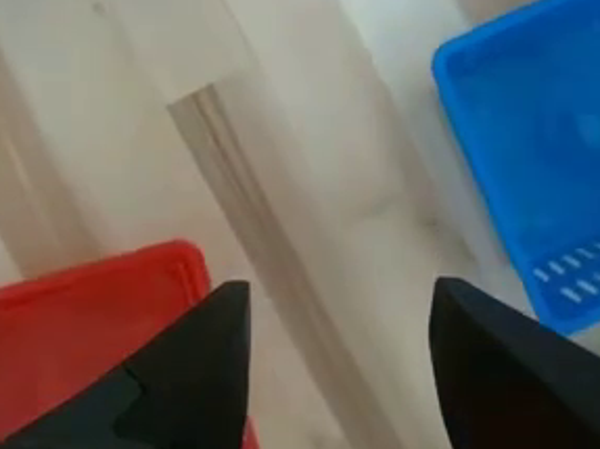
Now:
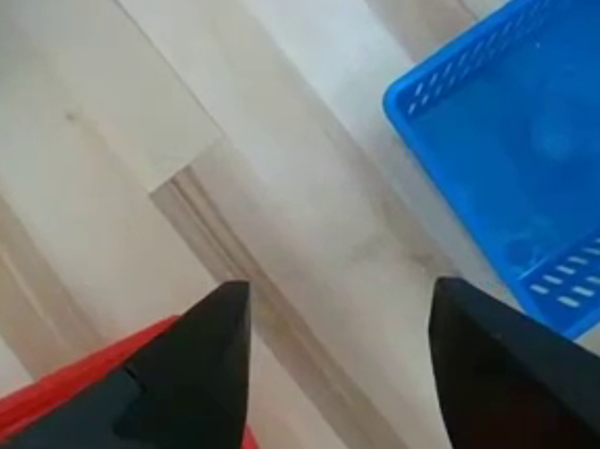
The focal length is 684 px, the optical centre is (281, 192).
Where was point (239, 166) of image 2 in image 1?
[265, 93]
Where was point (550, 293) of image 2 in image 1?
[552, 281]
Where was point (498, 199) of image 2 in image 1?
[519, 178]
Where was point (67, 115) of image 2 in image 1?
[95, 7]
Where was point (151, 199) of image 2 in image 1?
[168, 111]
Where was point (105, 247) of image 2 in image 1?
[113, 151]
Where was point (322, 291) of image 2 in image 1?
[325, 236]
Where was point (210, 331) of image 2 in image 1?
on the gripper
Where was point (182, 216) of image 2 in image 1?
[197, 134]
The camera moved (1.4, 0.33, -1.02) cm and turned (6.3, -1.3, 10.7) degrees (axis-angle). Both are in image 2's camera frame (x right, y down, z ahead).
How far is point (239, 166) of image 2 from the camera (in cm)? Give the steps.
Match in image 1: (265, 93)
Lens distortion: small
Corrected for the turn = (265, 93) rotated by (-6.3, 1.3, -10.7) degrees = (270, 172)
Shift in x = 270 − 239 = 31 px
Pixels from centre = 270 − 281 = -11 px
Depth = (focal length × move right − pixels from centre × move ahead) / shift = (684 × 1.4 − (-11) × (-1.02)) / 31 = (957.6 − 11.22) / 31 = 946.38 / 31 = 30.5 cm
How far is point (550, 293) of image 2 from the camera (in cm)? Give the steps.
Match in image 1: (552, 281)
Lens distortion: small
Corrected for the turn = (552, 281) rotated by (-6.3, 1.3, -10.7) degrees = (594, 304)
Shift in x = 594 − 550 = 44 px
Pixels from centre = 594 − 281 = 313 px
Depth = (focal length × move right − pixels from centre × move ahead) / shift = (684 × 1.4 − 313 × (-1.02)) / 44 = (957.6 − (-319.26)) / 44 = 1276.86 / 44 = 29.0 cm
